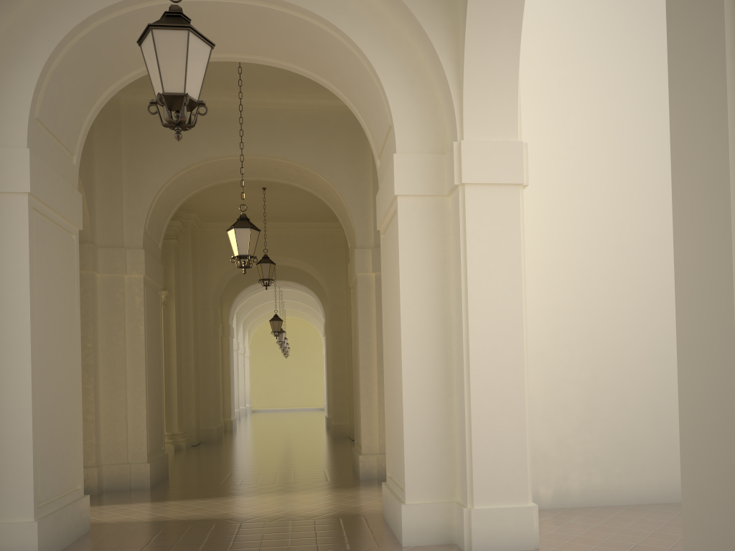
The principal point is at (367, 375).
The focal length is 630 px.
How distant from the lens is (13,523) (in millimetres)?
5948

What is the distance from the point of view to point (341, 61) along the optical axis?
6.97 m

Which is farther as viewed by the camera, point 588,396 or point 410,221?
point 588,396

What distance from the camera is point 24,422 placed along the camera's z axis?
602 cm

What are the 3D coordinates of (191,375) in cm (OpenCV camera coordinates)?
(-502, 0, 1792)

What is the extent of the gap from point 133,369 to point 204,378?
8.49 metres

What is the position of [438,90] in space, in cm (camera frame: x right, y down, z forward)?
(73, -294, 647)

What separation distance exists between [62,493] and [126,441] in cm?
362

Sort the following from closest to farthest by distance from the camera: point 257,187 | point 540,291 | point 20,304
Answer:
point 20,304
point 540,291
point 257,187

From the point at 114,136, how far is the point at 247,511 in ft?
21.8

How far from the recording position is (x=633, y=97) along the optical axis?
822cm

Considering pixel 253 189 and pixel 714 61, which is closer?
pixel 714 61

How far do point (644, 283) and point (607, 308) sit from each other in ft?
2.00

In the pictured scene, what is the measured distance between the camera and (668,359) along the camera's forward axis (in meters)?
8.22

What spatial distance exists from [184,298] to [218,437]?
4379mm

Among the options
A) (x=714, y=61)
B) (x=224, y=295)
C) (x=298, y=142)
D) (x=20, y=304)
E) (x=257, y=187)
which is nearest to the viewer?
(x=714, y=61)

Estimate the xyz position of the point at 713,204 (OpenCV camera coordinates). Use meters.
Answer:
(1.33, -0.66, 2.41)

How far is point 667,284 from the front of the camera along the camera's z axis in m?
8.23

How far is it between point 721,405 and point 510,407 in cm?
374

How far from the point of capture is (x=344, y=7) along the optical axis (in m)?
6.41

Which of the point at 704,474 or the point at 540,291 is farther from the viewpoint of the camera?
the point at 540,291

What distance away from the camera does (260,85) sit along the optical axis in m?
10.3

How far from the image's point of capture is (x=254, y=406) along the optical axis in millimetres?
45375
